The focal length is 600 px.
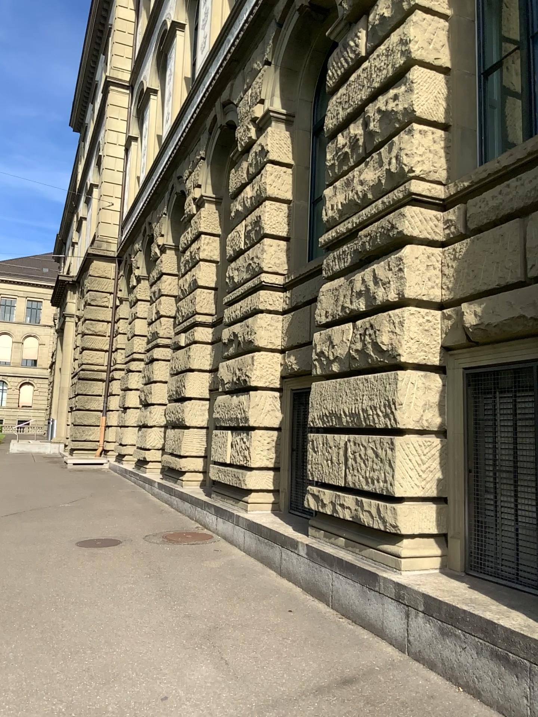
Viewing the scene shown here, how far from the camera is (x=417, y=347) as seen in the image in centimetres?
461

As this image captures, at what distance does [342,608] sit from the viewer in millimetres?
4695

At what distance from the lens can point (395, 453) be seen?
4.61 meters

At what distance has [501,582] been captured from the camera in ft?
13.8

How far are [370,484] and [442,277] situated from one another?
176cm

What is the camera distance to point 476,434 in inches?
179

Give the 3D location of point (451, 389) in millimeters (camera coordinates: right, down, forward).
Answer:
(1438, 303, 4684)

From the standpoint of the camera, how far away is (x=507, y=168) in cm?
431

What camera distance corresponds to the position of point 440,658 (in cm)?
366

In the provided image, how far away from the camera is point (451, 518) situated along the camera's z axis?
4543mm

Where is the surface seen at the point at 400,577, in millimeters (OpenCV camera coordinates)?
(941, 1603, 4227)

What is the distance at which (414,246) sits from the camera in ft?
15.7

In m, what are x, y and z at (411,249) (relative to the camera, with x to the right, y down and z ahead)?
(1.15, -0.81, 4.78)

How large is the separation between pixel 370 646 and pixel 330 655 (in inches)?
12.2
